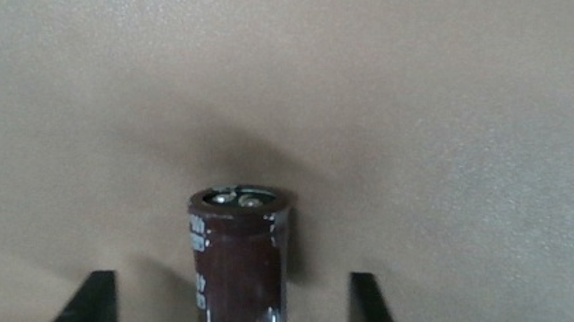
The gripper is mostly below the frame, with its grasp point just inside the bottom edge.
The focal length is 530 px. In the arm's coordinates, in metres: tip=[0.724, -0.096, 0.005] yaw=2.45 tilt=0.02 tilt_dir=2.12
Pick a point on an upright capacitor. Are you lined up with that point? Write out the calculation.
Upright capacitor: at (240, 318)
Going straight down, the gripper lands at: (231, 312)
Error right in the image: about 0.004 m
Error up in the image: about 0.007 m
Image right, in the arm's axes = (cos(yaw), sin(yaw)) = (cos(2.45), sin(2.45)) = (-0.770, 0.638)
Image up, in the arm's axes = (-sin(yaw), cos(yaw)) = (-0.638, -0.770)
Move = error right * image right + error up * image up = 0.004 * (-0.770, 0.638) + 0.007 * (-0.638, -0.770) = (-0.008, -0.003) m
Goal = tip + move = (0.724, -0.096) + (-0.008, -0.003) = (0.716, -0.099) m
Distance to move = sqrt((-0.008)^2 + (-0.003)^2) = 0.009 m
Lined up (within 0.02 m)? 0.009 < 0.02, so yes
